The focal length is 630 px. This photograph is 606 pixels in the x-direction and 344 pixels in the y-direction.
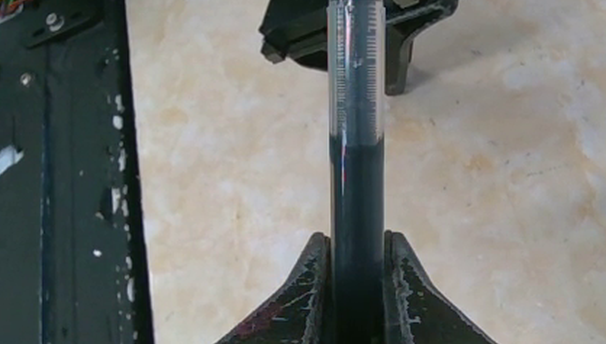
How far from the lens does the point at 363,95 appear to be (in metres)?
0.104

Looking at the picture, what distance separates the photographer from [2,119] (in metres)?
0.498

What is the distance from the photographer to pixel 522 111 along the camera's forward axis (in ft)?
1.090

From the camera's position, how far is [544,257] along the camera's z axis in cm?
29.8

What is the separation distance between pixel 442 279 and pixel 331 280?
0.700ft

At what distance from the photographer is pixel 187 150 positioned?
420mm

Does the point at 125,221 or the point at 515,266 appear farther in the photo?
the point at 125,221

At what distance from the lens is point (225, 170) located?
0.401 metres

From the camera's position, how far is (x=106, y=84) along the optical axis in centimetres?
47.5

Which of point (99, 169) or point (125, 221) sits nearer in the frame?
point (125, 221)

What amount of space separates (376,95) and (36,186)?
399 mm

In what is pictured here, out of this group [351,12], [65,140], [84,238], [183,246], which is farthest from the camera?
[65,140]

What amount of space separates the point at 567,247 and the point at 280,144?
181 millimetres

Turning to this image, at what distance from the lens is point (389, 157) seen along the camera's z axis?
0.356 m

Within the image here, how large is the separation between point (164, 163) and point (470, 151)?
20.1cm

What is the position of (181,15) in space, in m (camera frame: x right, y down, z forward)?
(-0.088, -0.116, 0.475)

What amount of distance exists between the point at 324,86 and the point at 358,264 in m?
0.293

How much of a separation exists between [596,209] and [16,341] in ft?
1.136

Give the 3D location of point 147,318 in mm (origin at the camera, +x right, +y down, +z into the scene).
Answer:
(-91, 87, 386)

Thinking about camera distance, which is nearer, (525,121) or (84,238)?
(525,121)

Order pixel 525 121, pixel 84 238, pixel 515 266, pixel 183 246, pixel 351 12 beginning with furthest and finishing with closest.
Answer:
pixel 84 238 > pixel 183 246 > pixel 525 121 > pixel 515 266 > pixel 351 12

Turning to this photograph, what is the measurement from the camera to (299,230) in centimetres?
36.2

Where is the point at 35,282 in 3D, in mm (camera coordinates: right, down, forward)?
(-166, 69, 418)
